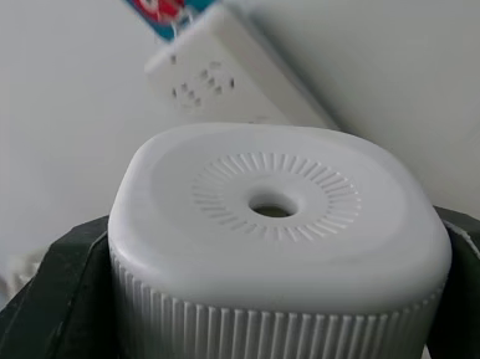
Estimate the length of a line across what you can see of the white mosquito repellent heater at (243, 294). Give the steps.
Physical size ≈ 4.9 cm
Opposite edges: (115, 291), (438, 300)
Size in the image = √((438 - 115)² + (300 - 291)²) = 323 px
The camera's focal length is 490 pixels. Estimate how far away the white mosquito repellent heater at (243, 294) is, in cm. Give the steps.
Depth = focal length · physical size / size in the image = 490 · 4.9 / 323 = 7.4 cm
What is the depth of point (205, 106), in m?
0.294
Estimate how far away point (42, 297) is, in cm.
6.7
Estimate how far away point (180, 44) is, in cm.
27.7
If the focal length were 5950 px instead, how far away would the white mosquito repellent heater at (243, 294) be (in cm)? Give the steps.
Depth = focal length · physical size / size in the image = 5950 · 4.9 / 323 = 90.3 cm
